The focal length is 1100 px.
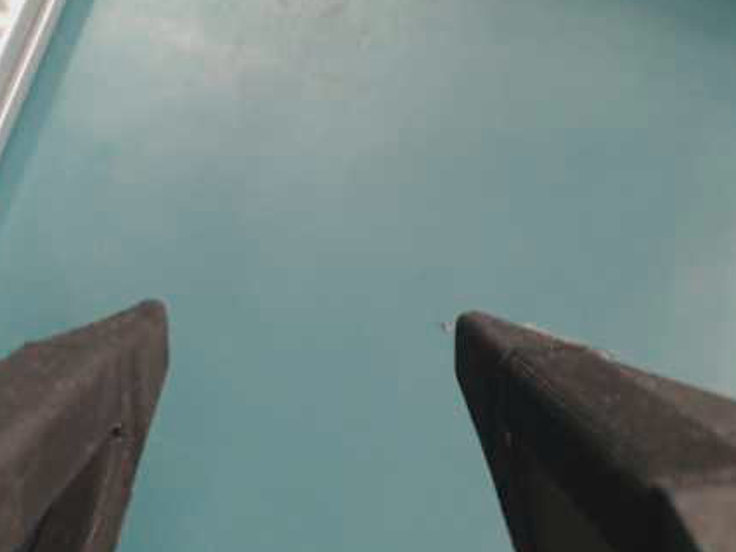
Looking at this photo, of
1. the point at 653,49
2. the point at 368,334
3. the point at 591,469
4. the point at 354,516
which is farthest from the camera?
the point at 653,49

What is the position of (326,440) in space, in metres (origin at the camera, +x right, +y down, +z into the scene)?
(-0.010, 0.038, 0.257)

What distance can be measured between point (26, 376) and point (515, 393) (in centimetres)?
5.7

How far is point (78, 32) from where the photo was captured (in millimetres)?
295

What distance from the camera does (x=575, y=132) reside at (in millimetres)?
312

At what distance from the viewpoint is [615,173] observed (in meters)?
0.308

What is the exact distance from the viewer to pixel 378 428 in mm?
261

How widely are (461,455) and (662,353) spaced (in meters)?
0.062

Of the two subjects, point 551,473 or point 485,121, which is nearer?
point 551,473

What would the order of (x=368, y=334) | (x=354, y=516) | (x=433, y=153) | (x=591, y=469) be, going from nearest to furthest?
(x=591, y=469), (x=354, y=516), (x=368, y=334), (x=433, y=153)

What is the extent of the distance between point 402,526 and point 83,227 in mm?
106

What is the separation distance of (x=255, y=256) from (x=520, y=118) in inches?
3.46

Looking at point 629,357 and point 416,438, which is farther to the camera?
point 629,357

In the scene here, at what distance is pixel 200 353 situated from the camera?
0.855 ft

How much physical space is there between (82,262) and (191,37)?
0.247 feet

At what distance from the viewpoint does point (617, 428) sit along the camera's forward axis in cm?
10.6

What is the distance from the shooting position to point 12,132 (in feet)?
0.909

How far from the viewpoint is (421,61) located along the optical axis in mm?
313

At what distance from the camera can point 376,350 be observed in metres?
0.270

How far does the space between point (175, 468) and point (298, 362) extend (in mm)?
39

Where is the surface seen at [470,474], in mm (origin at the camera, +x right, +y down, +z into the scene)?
(24, 47, 260)

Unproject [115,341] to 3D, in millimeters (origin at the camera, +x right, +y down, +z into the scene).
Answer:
(-32, 8, 138)

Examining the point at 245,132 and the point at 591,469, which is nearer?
the point at 591,469
